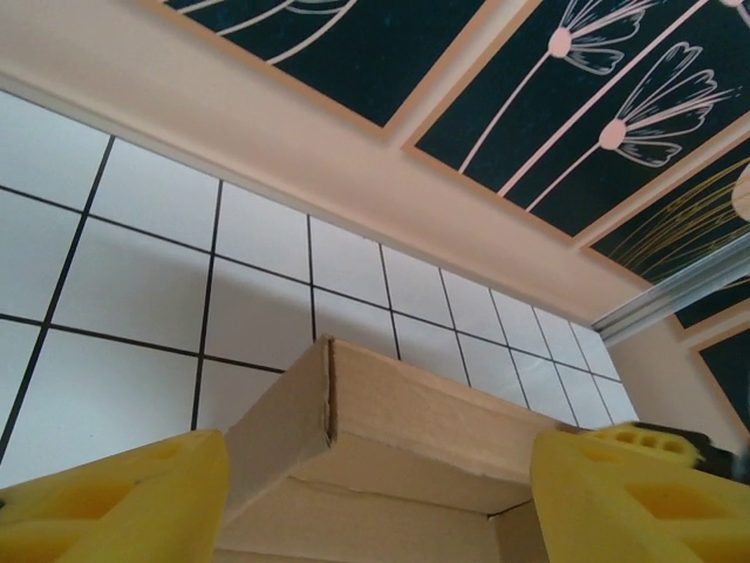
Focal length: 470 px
Q1. distance left right from fingers to the box at (x=434, y=424)? Tell me briefly.
A1. Close to 27 mm right.

Q2. tcp to the box at (x=434, y=424) along the approach axis, how far
Tell me briefly.
A2. Around 97 mm forward.

